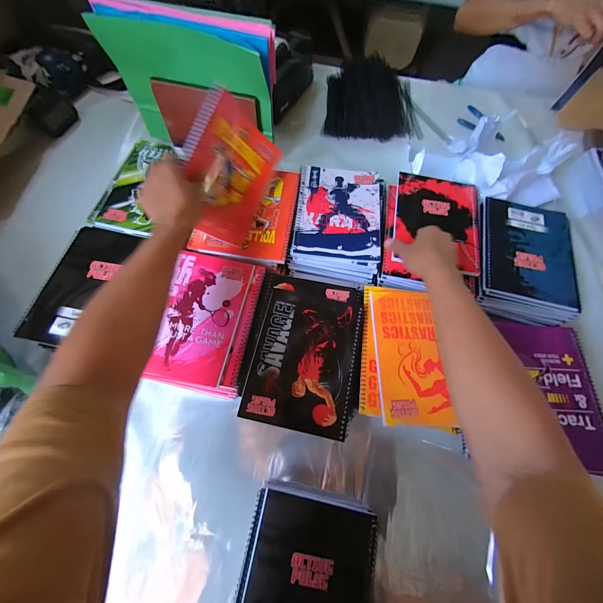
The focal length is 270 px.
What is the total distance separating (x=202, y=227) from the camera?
0.44 meters

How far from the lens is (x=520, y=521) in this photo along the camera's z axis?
193 mm

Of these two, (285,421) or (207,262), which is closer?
(285,421)

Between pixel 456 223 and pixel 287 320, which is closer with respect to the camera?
pixel 287 320

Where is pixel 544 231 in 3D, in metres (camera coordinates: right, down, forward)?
(0.434, -0.125, 0.487)

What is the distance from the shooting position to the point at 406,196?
50.7 cm

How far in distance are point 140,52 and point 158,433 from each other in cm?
61.2

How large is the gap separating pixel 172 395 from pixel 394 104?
76.9 centimetres

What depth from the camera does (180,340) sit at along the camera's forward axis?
15.74 inches

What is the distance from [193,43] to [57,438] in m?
0.55

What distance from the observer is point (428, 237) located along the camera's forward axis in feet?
1.24

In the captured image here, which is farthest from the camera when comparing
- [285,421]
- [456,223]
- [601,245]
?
[601,245]

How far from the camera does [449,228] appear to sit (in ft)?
1.58

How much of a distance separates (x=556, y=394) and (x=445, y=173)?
1.598ft

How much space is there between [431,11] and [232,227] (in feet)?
6.98

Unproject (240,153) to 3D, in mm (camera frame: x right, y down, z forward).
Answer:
(-100, -243, 446)

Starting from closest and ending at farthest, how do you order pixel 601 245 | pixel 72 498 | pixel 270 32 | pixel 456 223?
1. pixel 72 498
2. pixel 270 32
3. pixel 456 223
4. pixel 601 245

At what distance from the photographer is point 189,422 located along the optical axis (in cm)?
41.4

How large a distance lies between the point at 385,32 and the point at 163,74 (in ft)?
6.47

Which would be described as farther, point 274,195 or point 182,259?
point 274,195

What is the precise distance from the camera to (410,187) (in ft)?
1.69

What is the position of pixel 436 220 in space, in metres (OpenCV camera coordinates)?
(0.242, -0.145, 0.489)

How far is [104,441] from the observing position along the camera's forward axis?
21.0cm
